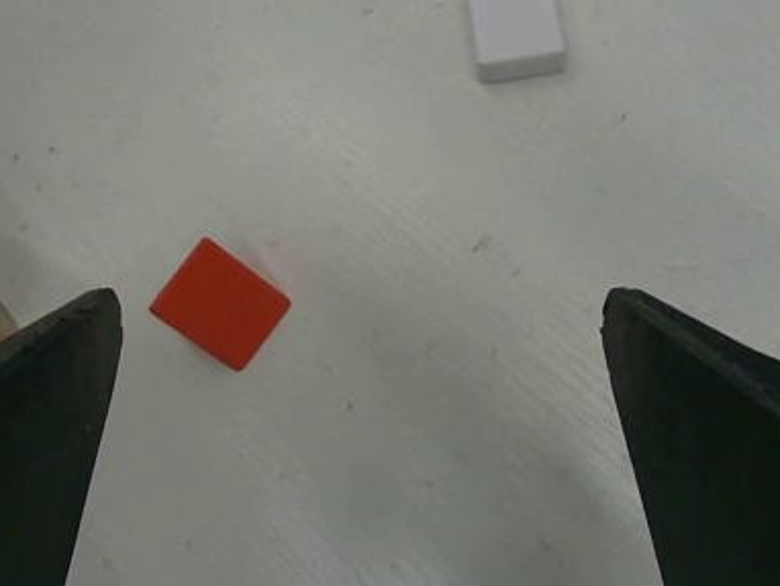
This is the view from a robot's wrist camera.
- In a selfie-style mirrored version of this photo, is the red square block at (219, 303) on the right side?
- yes
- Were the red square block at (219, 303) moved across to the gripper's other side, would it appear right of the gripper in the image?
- yes
